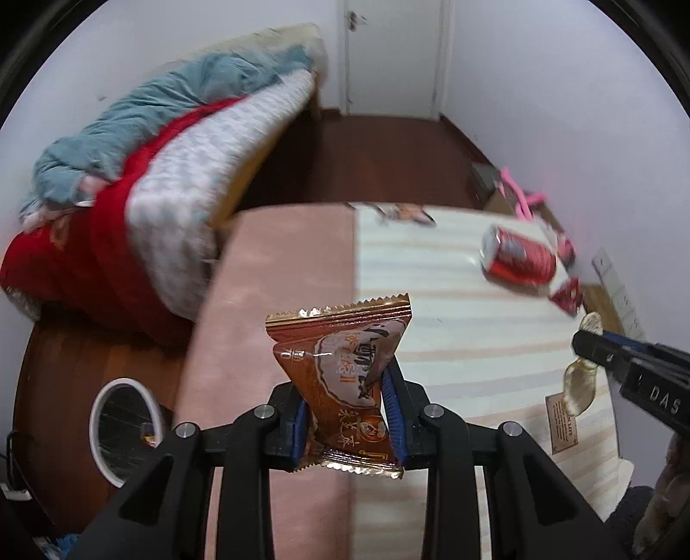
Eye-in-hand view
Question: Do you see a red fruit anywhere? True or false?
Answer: false

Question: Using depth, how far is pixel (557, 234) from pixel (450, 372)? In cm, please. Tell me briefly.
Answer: The real-world distance between pixel (557, 234) and pixel (450, 372) is approximately 85.0 cm.

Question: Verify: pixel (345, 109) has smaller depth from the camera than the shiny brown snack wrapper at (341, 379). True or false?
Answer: false

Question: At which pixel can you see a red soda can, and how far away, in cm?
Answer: (520, 261), 29.9 cm

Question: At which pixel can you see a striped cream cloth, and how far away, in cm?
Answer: (453, 328), 29.8 cm

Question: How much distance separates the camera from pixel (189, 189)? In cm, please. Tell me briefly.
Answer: The range from the camera to pixel (189, 189) is 42.3 cm.

